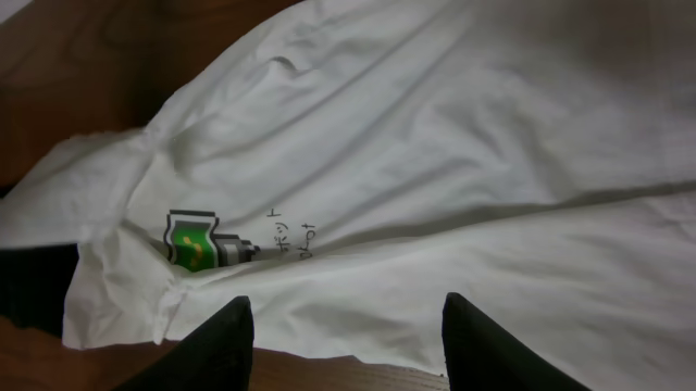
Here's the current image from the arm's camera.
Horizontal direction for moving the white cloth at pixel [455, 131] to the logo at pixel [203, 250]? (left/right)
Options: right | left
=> left
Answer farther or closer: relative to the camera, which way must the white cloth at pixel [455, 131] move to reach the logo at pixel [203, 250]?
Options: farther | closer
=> farther
